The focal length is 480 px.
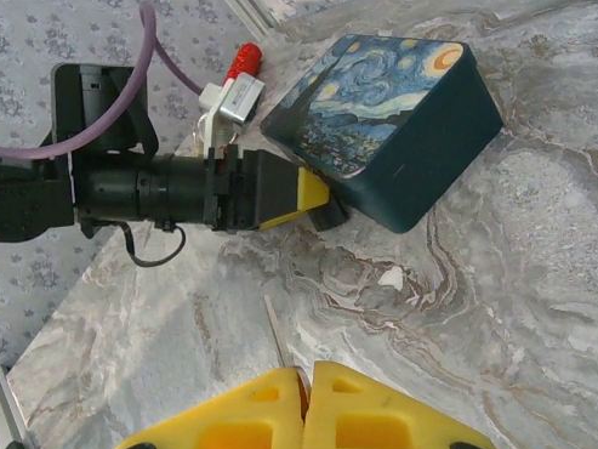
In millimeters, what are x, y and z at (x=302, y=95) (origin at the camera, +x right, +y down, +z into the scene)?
(3, -119, 433)

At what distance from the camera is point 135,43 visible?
0.754 m

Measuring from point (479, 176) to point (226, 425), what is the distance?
31.8 centimetres

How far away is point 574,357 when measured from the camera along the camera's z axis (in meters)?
0.240

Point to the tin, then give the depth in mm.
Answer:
(393,128), 319 mm

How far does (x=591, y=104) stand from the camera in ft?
1.057

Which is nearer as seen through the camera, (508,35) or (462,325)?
(462,325)

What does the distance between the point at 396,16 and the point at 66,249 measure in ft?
1.910

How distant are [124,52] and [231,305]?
20.14 inches

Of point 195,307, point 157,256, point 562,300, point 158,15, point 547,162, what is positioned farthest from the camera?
point 158,15

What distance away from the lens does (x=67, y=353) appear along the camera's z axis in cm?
58.4

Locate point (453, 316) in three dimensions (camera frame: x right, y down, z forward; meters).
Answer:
(0.096, 0.057, 0.295)

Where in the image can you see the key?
[278, 333]

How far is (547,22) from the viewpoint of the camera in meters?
0.399

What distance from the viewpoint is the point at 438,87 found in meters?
0.317

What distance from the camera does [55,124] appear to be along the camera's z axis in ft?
1.022

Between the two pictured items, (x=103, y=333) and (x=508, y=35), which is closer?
(x=508, y=35)

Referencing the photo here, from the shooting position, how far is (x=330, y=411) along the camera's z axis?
7.4 centimetres

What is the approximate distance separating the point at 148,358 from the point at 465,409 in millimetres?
321
